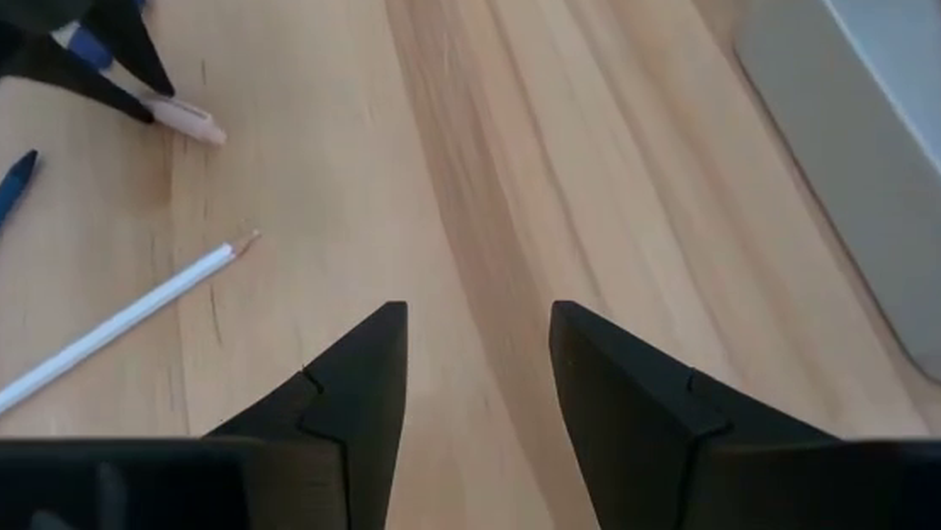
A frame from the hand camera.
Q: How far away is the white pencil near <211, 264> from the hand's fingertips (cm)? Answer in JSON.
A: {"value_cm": 15.2}
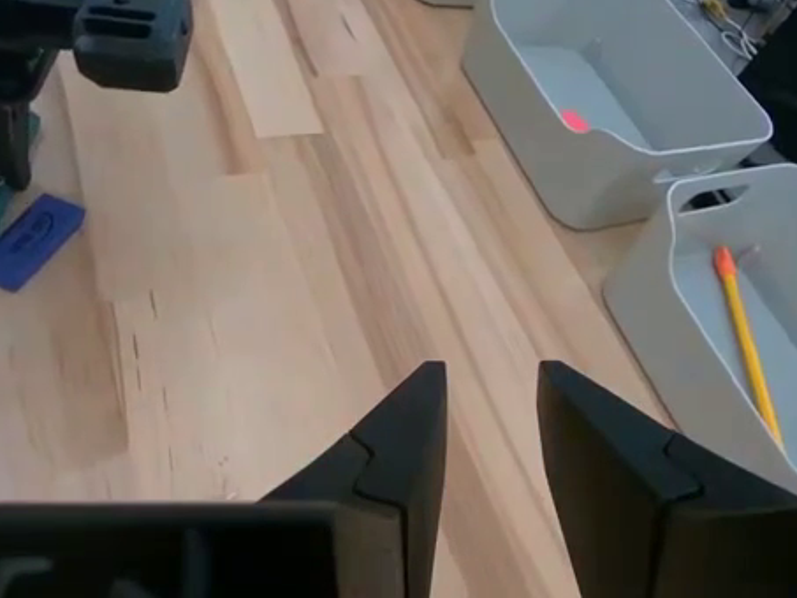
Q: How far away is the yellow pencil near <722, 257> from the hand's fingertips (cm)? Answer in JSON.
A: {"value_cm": 33.0}
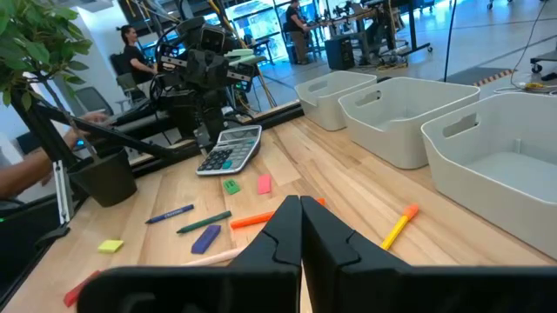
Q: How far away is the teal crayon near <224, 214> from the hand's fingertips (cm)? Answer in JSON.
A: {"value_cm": 34.6}
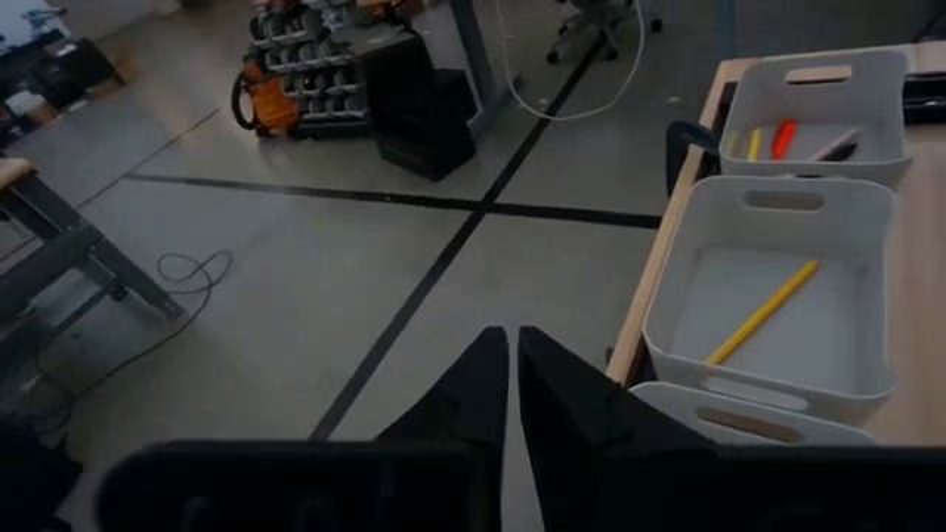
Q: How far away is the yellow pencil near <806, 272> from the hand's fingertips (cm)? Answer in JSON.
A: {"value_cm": 39.3}
